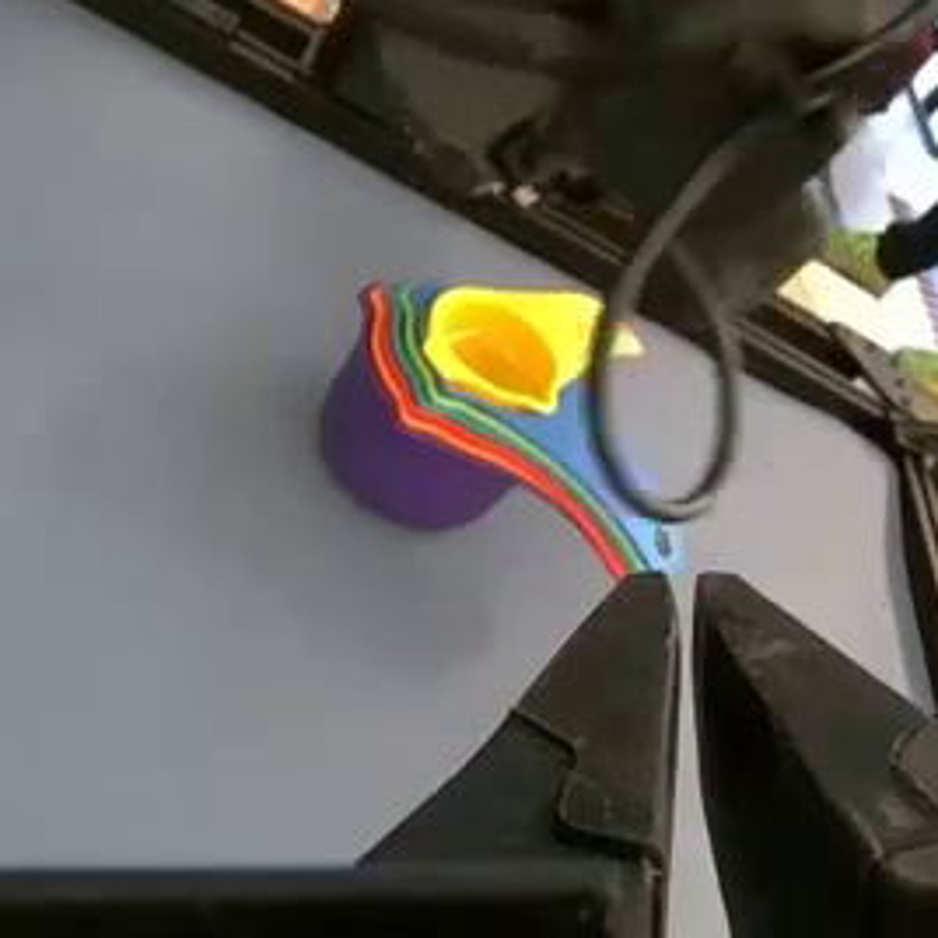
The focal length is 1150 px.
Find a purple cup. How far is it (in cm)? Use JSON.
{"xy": [432, 488], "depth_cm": 41.5}
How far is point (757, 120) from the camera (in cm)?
26.7
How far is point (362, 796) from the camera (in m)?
0.351
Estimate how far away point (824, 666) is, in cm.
8.5
